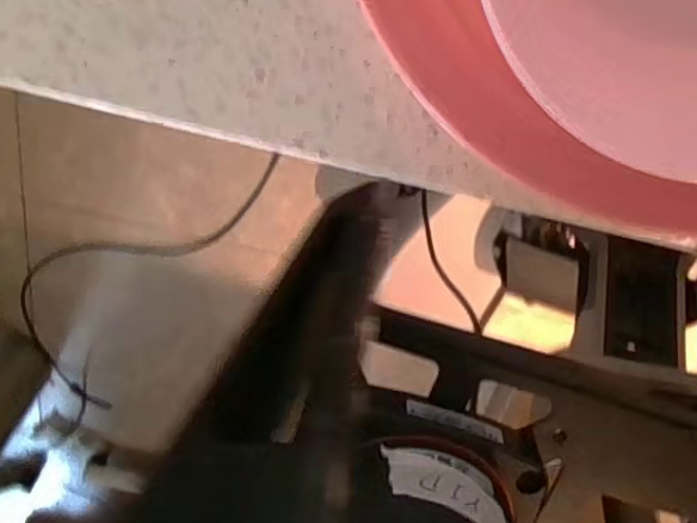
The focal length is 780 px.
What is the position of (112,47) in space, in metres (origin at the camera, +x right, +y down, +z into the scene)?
(-0.064, -0.060, 0.228)

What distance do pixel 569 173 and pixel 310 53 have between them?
7.9 cm

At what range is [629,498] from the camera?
327 mm

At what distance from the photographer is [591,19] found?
189 mm

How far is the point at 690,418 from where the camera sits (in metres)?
0.310

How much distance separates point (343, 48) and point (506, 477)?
7.00 inches

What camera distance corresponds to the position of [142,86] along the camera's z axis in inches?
9.19

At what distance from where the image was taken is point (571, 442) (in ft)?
1.037

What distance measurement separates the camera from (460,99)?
191mm

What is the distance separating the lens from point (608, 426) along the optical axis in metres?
0.313

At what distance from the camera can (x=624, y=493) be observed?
0.325 meters

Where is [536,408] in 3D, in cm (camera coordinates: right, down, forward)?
(7.8, 6.0, 31.0)

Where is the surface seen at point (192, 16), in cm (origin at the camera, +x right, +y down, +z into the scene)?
(-4.1, -6.7, 22.0)

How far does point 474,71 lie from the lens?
19.5 centimetres
